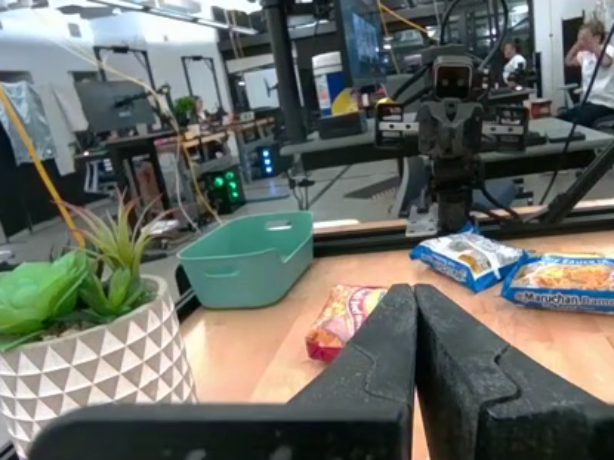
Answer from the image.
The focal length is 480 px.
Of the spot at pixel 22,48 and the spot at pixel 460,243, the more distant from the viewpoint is the spot at pixel 22,48.
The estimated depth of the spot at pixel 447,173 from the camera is 704 mm.
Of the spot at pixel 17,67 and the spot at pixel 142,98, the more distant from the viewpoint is the spot at pixel 17,67.
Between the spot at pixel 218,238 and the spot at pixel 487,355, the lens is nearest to the spot at pixel 487,355.
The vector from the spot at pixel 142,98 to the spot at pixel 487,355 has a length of 4892 mm.
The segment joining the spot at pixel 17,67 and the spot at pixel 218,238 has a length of 5831 mm.
